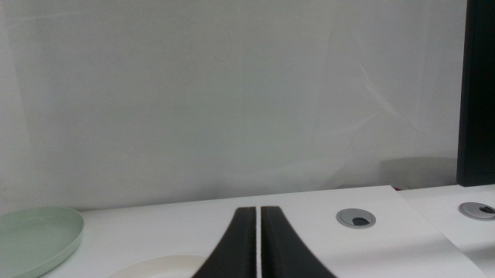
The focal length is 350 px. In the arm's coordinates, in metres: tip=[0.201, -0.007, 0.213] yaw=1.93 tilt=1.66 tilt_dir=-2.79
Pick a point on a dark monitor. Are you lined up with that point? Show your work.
Dark monitor: pixel (476, 126)
Spot straight below the gripper: below the picture
Gap right in the picture ≈ 0.262 m
Gap up in the picture ≈ 0.299 m
Picture right, in the arm's axes = (cos(yaw), sin(yaw)) = (cos(1.93), sin(1.93)) = (-0.352, 0.936)
Picture up, in the arm's axes = (-sin(yaw), cos(yaw)) = (-0.936, -0.352)
Move = gap right × picture right + gap up × picture up = 0.262 × (-0.352, 0.936) + 0.299 × (-0.936, -0.352) = (-0.372, 0.140) m
Goal = tip + move = (0.201, -0.007) + (-0.372, 0.140) = (-0.171, 0.133) m
Length of the move = √((-0.372)² + 0.140²) = 0.397 m
Lined up (within 0.02 m)? 0.397 ≥ 0.02, so no
